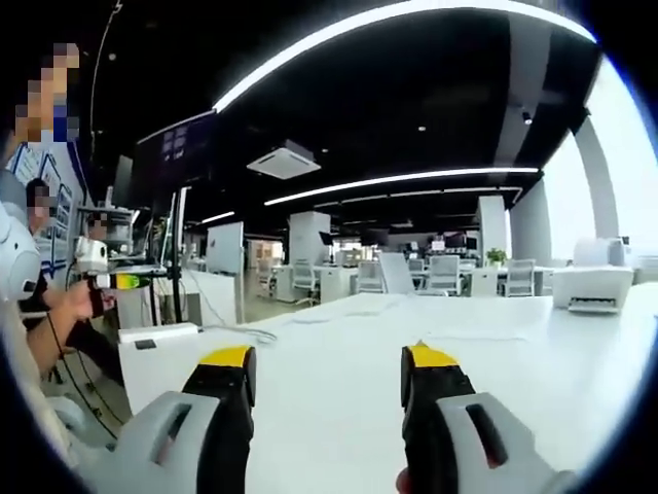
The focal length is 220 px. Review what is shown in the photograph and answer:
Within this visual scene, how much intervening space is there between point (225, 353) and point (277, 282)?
453.5 centimetres

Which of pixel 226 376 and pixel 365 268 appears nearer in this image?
pixel 226 376

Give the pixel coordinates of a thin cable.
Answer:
(247, 331)

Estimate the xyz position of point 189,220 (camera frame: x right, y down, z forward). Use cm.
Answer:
(-329.5, -71.7, 437.4)

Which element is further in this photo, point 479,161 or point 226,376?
point 479,161

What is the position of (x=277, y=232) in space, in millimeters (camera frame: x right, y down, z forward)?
(-1178, -433, 4899)

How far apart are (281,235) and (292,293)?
1440mm

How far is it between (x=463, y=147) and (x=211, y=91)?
3.639 m

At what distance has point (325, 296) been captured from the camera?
3860 mm

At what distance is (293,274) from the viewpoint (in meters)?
4.194

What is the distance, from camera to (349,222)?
196.57 inches

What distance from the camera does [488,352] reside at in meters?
0.326

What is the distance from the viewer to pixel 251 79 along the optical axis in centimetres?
147.5

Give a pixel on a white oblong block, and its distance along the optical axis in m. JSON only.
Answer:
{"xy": [159, 332], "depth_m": 0.377}

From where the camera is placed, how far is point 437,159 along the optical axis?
324.1 centimetres

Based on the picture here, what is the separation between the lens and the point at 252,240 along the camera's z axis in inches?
194.05

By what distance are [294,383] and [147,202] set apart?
5.077ft

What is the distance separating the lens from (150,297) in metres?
1.100

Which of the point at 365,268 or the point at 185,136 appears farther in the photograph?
the point at 365,268

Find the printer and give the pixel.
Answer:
(591, 288)
